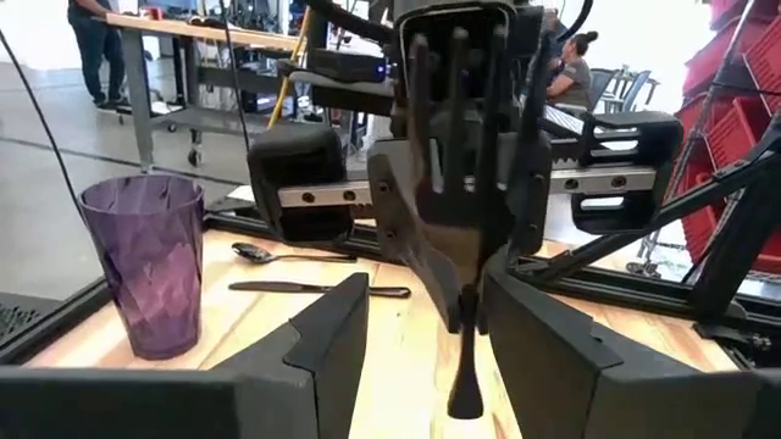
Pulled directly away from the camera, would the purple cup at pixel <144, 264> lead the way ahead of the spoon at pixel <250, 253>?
no
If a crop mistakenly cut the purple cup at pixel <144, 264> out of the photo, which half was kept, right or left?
right
